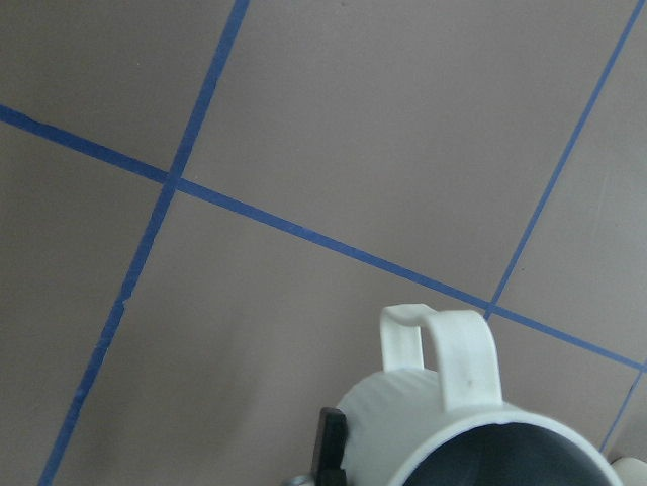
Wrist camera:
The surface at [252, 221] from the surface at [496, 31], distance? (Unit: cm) 30.2
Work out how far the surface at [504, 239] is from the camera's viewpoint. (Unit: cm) 54.0
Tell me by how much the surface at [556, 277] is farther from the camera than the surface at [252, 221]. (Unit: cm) 19.9
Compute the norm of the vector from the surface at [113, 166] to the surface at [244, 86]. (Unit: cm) 11.6
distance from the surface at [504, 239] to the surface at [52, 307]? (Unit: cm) 45.5
